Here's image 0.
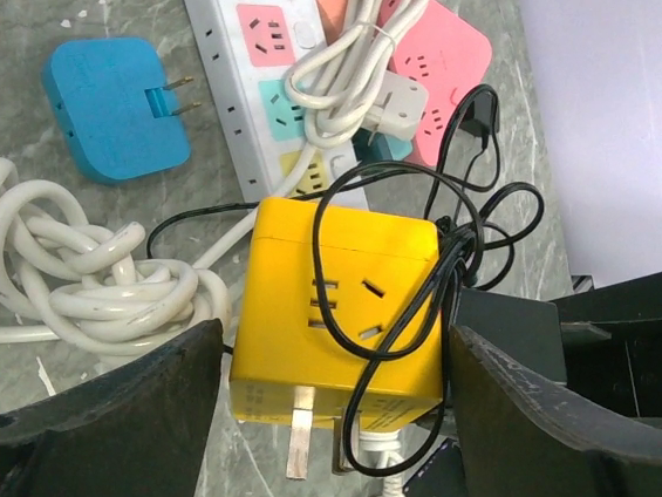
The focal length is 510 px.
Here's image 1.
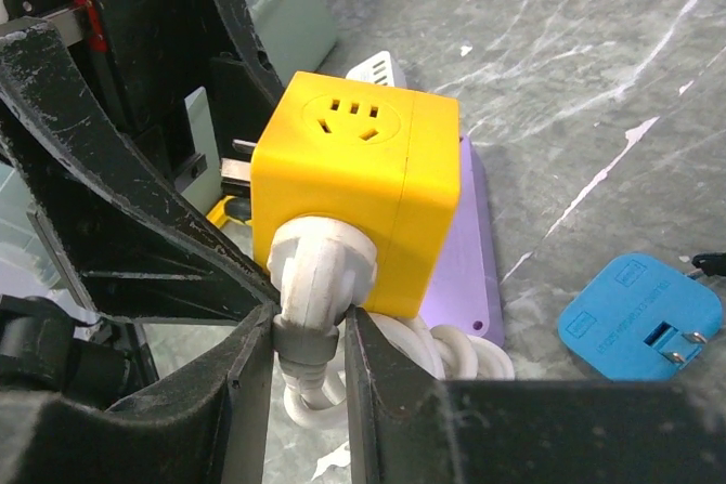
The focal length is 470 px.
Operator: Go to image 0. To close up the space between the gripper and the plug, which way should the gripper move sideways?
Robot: left
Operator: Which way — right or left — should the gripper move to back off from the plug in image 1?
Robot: left
